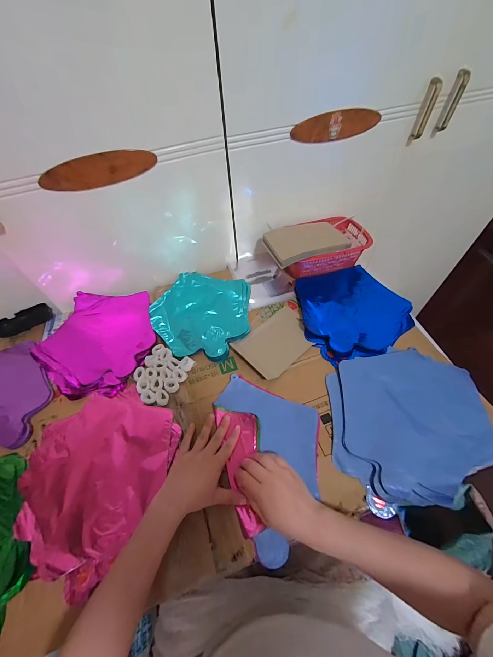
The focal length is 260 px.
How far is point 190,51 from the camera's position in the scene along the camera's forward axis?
0.567m

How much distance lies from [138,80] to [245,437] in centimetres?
75.9

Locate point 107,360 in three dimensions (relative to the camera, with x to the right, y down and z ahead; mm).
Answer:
(-286, 67, 544)

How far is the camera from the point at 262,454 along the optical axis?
0.402 meters

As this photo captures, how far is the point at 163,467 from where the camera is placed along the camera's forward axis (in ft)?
1.394

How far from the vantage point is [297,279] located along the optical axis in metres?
0.658

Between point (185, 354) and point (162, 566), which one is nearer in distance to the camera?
point (162, 566)

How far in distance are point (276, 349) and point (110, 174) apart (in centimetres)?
45.3

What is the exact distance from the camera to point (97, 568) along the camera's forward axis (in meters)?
0.353

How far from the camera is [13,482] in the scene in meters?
0.423

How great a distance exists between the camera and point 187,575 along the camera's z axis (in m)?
0.363

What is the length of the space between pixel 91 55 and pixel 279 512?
854 millimetres

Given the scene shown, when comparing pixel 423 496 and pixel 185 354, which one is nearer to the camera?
pixel 423 496

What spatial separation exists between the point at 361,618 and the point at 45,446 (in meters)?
0.598

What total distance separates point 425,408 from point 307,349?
230 millimetres

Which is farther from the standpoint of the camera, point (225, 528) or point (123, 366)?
point (123, 366)

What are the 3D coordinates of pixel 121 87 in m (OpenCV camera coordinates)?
(-0.262, -0.504, 0.550)

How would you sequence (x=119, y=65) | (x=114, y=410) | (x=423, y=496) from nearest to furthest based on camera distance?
1. (x=423, y=496)
2. (x=114, y=410)
3. (x=119, y=65)

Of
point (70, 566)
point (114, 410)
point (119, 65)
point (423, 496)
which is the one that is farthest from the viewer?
point (119, 65)

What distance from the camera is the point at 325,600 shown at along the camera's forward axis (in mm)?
422

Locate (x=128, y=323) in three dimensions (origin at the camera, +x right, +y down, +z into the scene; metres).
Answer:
(-0.269, -0.013, 0.602)

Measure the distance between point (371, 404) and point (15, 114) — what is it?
79.7 centimetres

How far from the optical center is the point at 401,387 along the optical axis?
1.621 ft
